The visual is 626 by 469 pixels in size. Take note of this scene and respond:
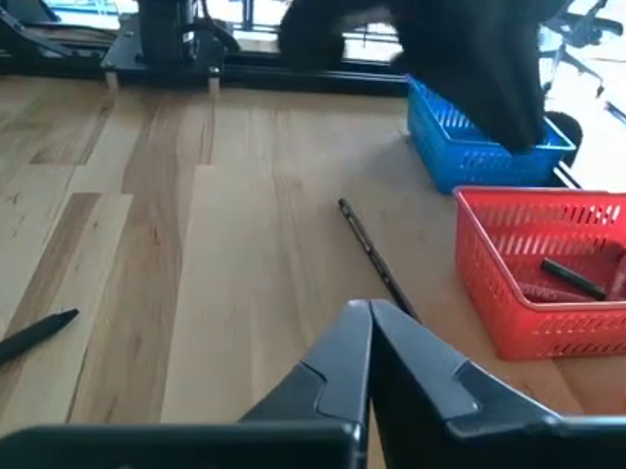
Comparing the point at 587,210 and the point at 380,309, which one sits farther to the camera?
the point at 587,210

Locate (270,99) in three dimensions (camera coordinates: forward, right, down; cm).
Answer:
(53.5, -4.5, -14.6)

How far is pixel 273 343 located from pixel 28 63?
16.96 inches

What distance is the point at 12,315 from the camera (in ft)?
0.897

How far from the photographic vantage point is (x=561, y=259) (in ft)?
1.158

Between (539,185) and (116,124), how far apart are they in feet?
1.245

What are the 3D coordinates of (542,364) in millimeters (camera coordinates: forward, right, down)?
(282, 134, 75)

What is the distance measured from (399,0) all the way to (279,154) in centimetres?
24.9

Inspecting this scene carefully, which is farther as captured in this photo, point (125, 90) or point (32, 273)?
point (125, 90)

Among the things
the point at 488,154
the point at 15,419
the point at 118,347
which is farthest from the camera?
the point at 488,154

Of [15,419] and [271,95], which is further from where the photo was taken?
[271,95]

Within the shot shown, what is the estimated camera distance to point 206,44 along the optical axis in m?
0.561

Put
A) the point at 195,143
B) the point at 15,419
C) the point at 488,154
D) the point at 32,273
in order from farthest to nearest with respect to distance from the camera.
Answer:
the point at 195,143 → the point at 488,154 → the point at 32,273 → the point at 15,419

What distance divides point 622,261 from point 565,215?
0.175 feet

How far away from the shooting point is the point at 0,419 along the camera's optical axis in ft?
0.743

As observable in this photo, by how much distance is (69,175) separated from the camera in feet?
1.258

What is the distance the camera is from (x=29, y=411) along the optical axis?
23.0 centimetres

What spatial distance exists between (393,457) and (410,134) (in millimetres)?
451

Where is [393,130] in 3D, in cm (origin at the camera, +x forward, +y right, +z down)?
(50.9, 8.4, -10.8)

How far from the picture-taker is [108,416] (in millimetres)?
233

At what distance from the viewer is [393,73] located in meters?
0.593

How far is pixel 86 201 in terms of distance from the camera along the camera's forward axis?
36.0cm

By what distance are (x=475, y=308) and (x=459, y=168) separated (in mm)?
136
